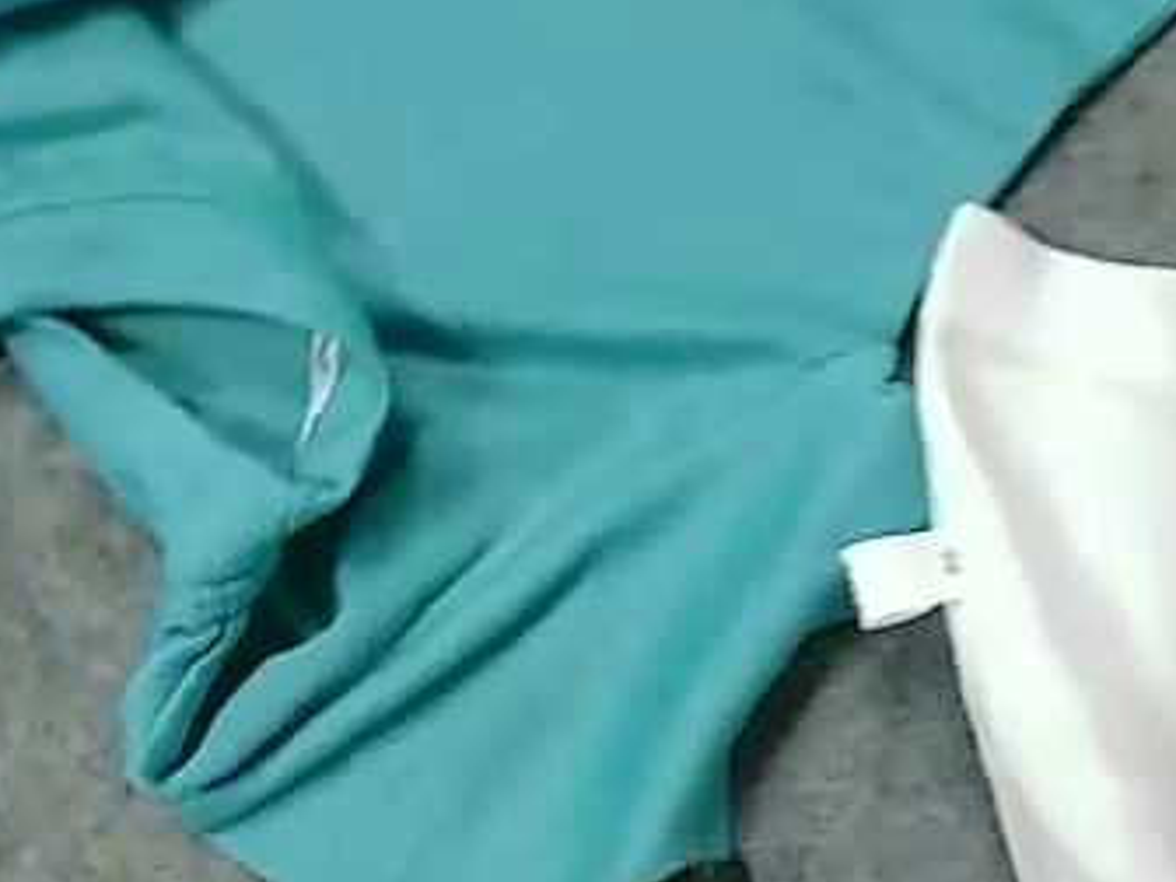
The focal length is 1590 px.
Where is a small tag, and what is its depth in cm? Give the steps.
Location: (897, 575)
Edge pixels: (853, 590), (958, 561)
Size in the image = sqrt((958 - 853)**2 + (590 - 561)**2) = 109 px
True size ~ 1.8 cm
Distance = focal length * true size / size in the image = 1590 * 1.8 / 109 = 26.3 cm
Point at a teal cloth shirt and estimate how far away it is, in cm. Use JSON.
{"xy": [453, 201], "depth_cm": 26.7}
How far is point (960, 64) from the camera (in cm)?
26.0
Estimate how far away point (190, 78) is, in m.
0.283
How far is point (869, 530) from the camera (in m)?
0.258
